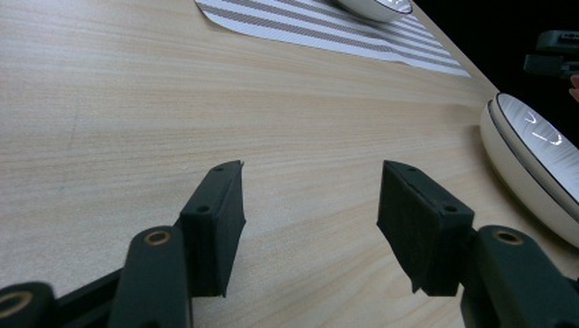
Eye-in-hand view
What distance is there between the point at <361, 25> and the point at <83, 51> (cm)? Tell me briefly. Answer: The distance from the point at <361, 25> to the point at <83, 51> is 29.7 centimetres.
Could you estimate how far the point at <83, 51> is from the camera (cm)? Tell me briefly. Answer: The camera sees the point at <83, 51> at a depth of 13.0 centimetres.
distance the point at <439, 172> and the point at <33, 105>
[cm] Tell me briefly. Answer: The real-world distance between the point at <439, 172> and the point at <33, 105> is approximately 24.6 centimetres.
